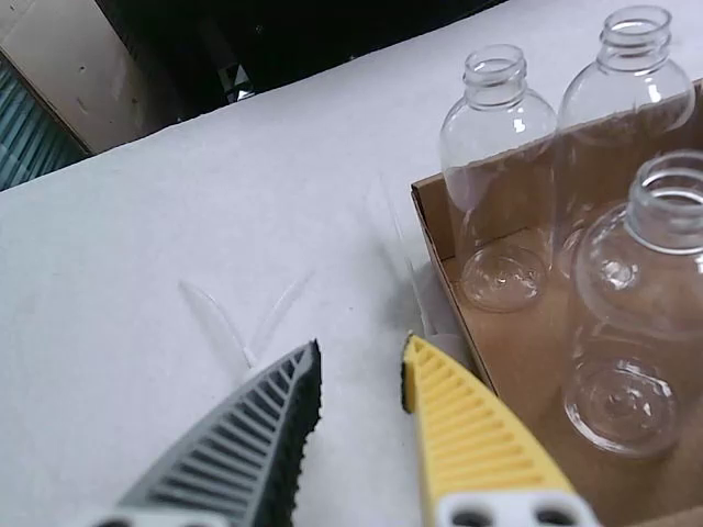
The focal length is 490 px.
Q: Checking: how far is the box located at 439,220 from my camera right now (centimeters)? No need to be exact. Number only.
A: 23
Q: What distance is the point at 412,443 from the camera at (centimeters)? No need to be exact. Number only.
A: 20
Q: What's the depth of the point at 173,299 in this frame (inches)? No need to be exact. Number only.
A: 12
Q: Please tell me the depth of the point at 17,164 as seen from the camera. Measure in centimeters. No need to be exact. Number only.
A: 80
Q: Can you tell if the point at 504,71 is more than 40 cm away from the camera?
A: no
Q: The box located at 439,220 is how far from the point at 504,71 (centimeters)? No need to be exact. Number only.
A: 9
